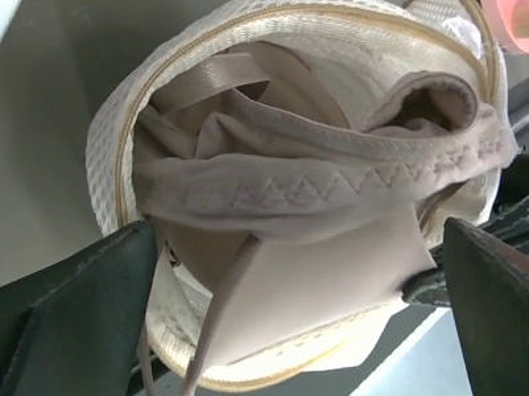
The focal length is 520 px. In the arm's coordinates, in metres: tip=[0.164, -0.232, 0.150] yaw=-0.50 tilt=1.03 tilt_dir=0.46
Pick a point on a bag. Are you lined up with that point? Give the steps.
Bag: at (300, 141)
Spot straight below the gripper: (296, 232)
Gap right in the image ≈ -0.002 m
Gap up in the image ≈ 0.026 m
Image right, in the arm's axes = (cos(yaw), sin(yaw)) = (cos(-0.50), sin(-0.50)) = (0.878, -0.479)
Image up, in the arm's axes = (-sin(yaw), cos(yaw)) = (0.479, 0.878)
Move = gap right × image right + gap up × image up = -0.002 × (0.878, -0.479) + 0.026 × (0.479, 0.878) = (0.011, 0.024) m
Target = tip + move = (0.164, -0.232) + (0.011, 0.024) = (0.175, -0.208) m
Length of the move = √(0.011² + 0.024²) = 0.026 m
Lined up (within 0.02 m)? 0.026 ≥ 0.02, so no
